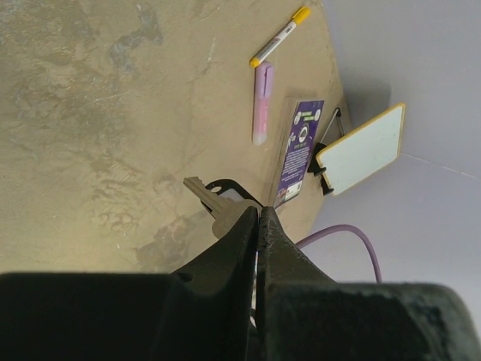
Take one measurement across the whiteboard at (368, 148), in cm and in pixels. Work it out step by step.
Physical size ~ 21.0 cm
Edges: (323, 176), (401, 129)
Size in the image = sqrt((401 - 323)**2 + (176 - 129)**2) = 91 px
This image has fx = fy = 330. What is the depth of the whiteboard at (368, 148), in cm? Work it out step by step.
Distance = focal length * physical size / size in the image = 330 * 21.0 / 91 = 76.2 cm
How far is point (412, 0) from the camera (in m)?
0.456
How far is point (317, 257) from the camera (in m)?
0.940
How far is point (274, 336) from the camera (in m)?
0.030
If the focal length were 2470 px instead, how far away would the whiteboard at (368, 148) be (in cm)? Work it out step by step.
Distance = focal length * physical size / size in the image = 2470 * 21.0 / 91 = 570.0 cm
